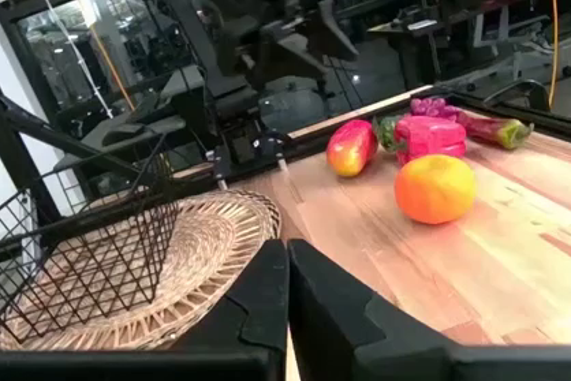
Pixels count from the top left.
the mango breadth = 3 in
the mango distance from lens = 24 in
